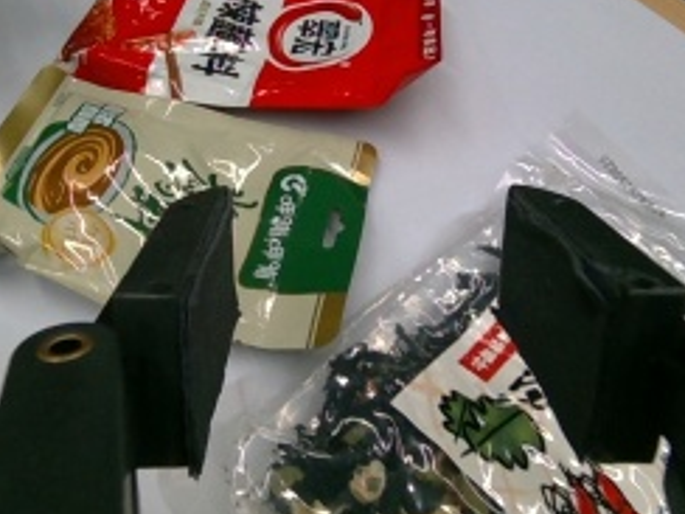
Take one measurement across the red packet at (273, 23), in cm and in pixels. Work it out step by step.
Actual span ~ 20.0 cm
Edges: (88, 11), (438, 34)
Span in pixels = sqrt((438 - 88)**2 + (34 - 11)**2) = 351 px
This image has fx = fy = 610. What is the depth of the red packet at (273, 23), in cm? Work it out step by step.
Distance = focal length * actual span / span in pixels = 610 * 20.0 / 351 = 34.8 cm
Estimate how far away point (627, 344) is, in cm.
6.9
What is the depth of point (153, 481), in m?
0.21
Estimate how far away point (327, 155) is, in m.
0.31
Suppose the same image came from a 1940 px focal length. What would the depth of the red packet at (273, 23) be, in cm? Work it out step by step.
Distance = focal length * actual span / span in pixels = 1940 * 20.0 / 351 = 110.5 cm
